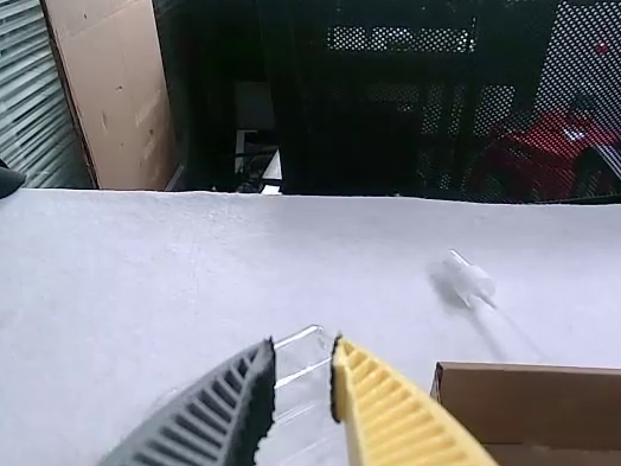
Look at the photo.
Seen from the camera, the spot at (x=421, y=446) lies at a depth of 9.8 cm.
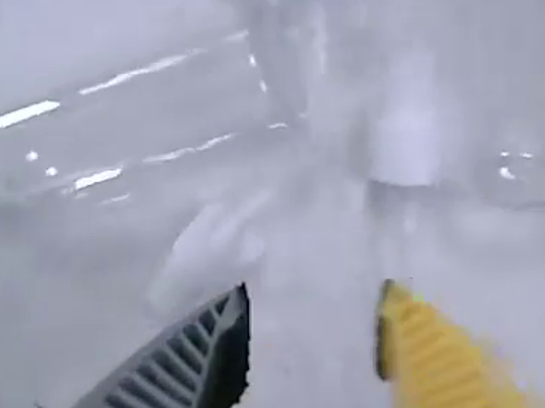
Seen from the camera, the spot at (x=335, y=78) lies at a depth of 18.4 cm.
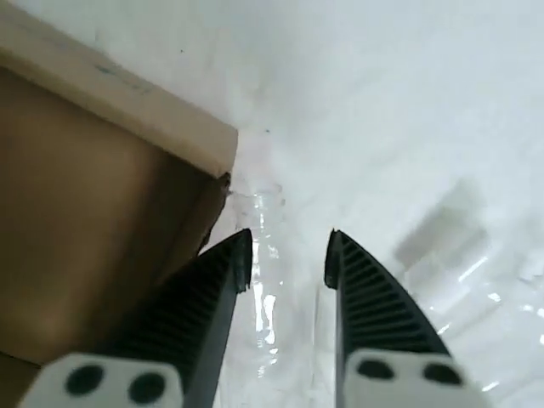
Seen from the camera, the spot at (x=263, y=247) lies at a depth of 17.4 cm.
